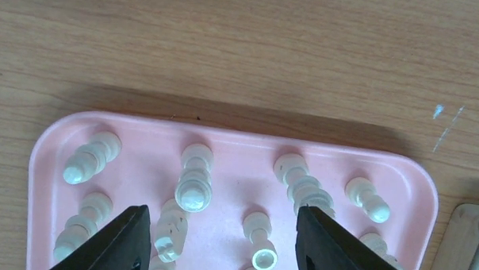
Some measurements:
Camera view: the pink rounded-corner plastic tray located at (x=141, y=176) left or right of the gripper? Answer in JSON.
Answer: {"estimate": "left"}
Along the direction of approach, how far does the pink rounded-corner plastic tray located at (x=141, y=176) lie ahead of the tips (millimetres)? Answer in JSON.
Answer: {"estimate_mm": 69}
